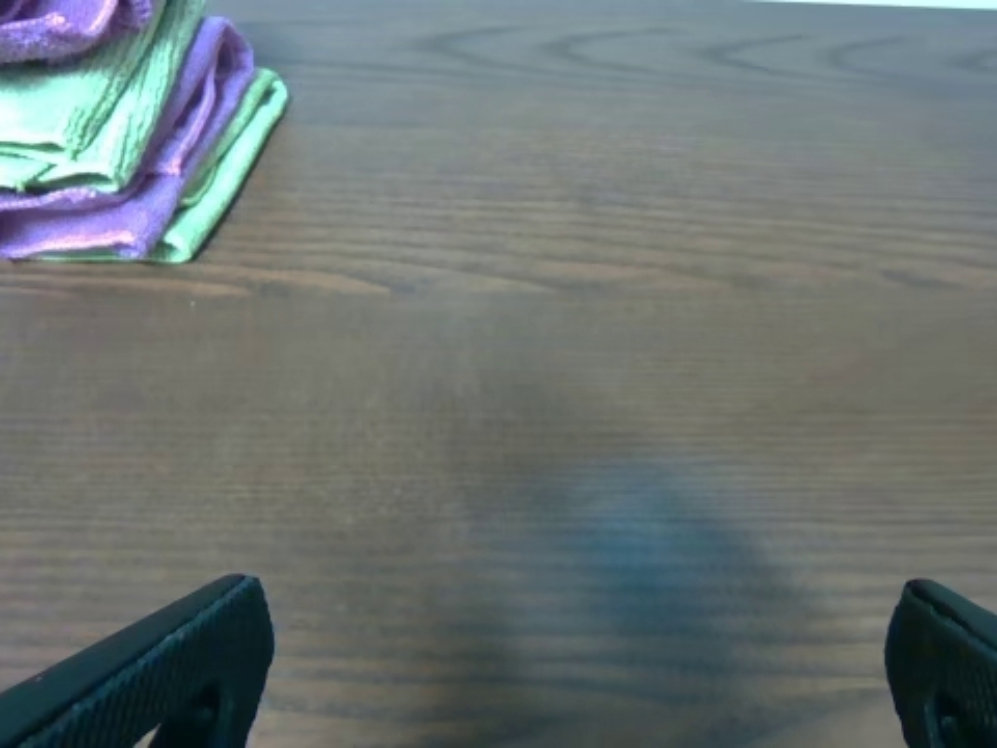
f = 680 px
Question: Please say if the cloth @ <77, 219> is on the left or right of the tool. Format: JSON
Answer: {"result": "left"}

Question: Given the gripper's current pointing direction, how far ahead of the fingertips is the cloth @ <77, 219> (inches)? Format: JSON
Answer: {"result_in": 8.2}

